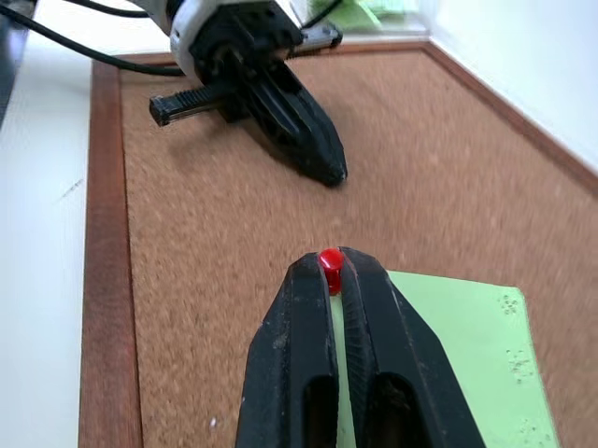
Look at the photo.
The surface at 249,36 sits 0.179 meters from the camera.
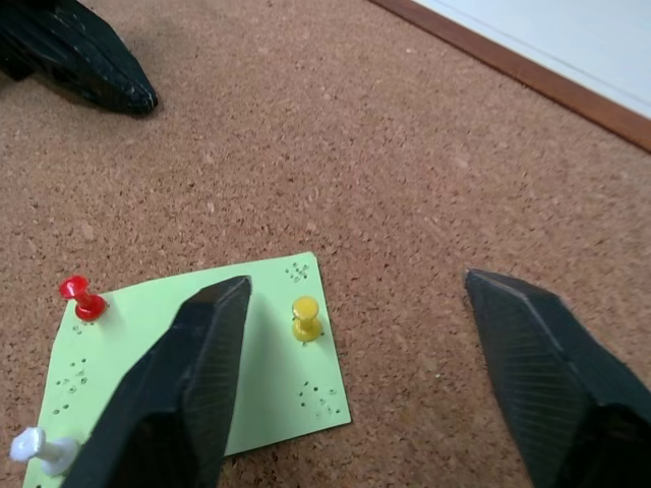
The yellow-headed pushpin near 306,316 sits 0.101 meters from the camera.
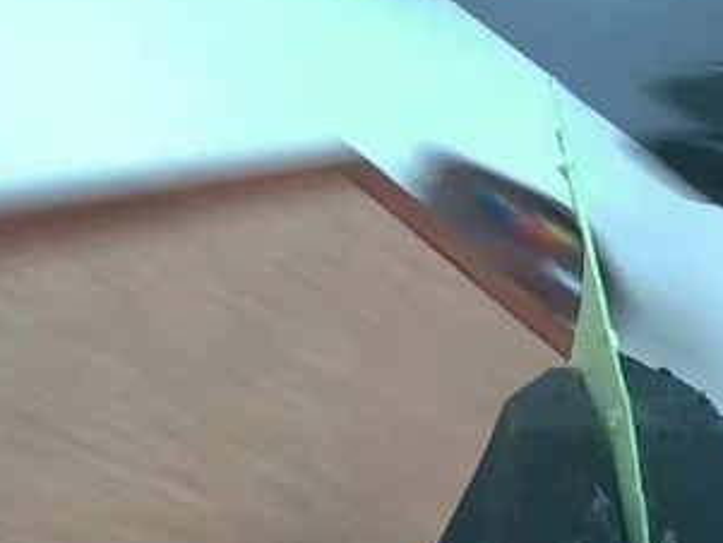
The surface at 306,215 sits 0.317 meters from the camera.
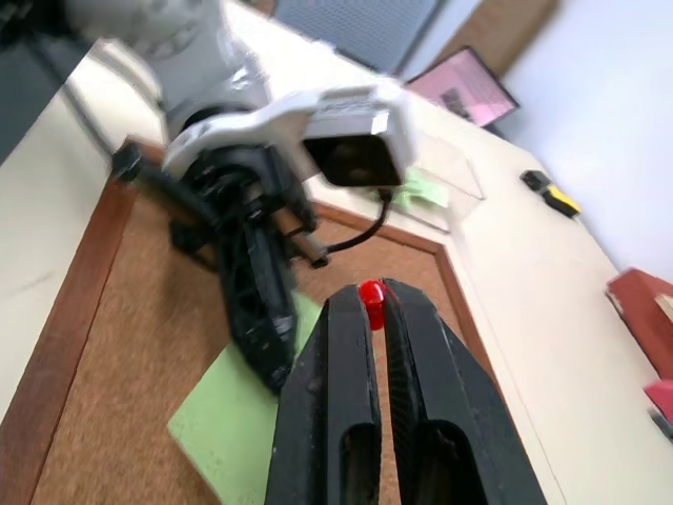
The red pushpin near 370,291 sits 0.093 meters from the camera.
